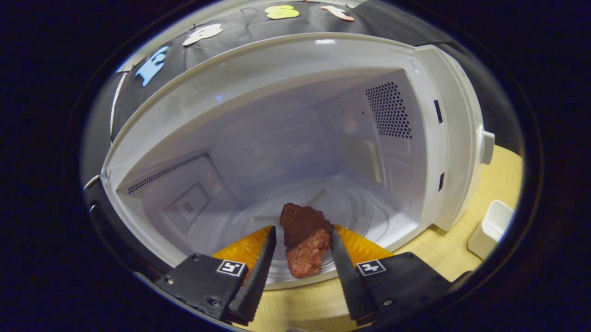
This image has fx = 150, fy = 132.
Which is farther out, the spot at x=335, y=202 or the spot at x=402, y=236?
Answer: the spot at x=335, y=202
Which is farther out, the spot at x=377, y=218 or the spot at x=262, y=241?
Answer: the spot at x=377, y=218
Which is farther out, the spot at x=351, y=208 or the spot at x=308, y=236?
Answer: the spot at x=351, y=208
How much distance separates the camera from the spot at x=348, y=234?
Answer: approximately 0.108 metres
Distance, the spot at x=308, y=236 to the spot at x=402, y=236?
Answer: approximately 0.110 metres
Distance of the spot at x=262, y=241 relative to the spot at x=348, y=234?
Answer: approximately 0.071 metres
